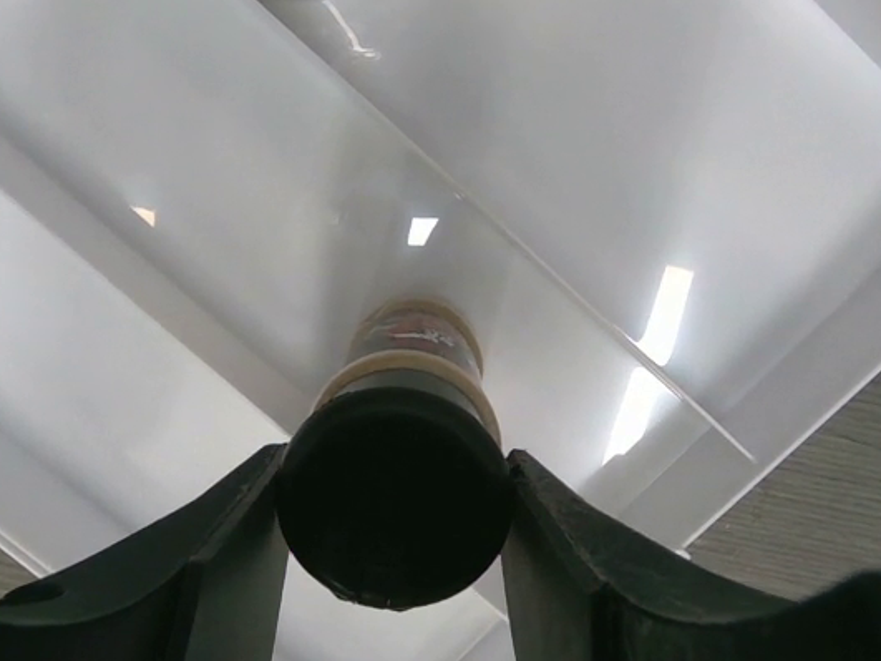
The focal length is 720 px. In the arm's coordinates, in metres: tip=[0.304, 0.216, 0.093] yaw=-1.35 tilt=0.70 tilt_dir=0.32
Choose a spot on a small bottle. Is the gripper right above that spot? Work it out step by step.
Small bottle: at (395, 500)
Going straight down, the gripper lands at: (389, 464)
Offset right in the image ≈ 0.004 m
Offset up in the image ≈ 0.005 m, ignoring height (the point only appears below the landing spot because of the viewpoint)
Image right, in the arm's axes = (cos(yaw), sin(yaw)) = (cos(-1.35), sin(-1.35)) = (0.219, -0.976)
Image up, in the arm's axes = (-sin(yaw), cos(yaw)) = (0.976, 0.219)
Move = offset right × image right + offset up × image up = 0.004 × (0.219, -0.976) + 0.005 × (0.976, 0.219) = (0.006, -0.003) m
Goal = tip + move = (0.304, 0.216) + (0.006, -0.003) = (0.310, 0.213) m
Length of the move = √(0.006² + (-0.003)²) = 0.007 m
Lined up (within 0.02 m)? 0.007 < 0.02, so yes
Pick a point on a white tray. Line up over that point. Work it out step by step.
White tray: at (42, 303)
Going straight down, the gripper lands at: (389, 464)
Offset right in the image ≈ -0.120 m
Offset up in the image ≈ 0.028 m
Image right, in the arm's axes = (cos(yaw), sin(yaw)) = (cos(-1.35), sin(-1.35)) = (0.219, -0.976)
Image up, in the arm's axes = (-sin(yaw), cos(yaw)) = (0.976, 0.219)
Move = offset right × image right + offset up × image up = -0.120 × (0.219, -0.976) + 0.028 × (0.976, 0.219) = (0.001, 0.123) m
Goal = tip + move = (0.304, 0.216) + (0.001, 0.123) = (0.305, 0.339) m
Length of the move = √(0.001² + 0.123²) = 0.123 m
Lined up before the move (within 0.02 m)? 0.123 ≥ 0.02, so no
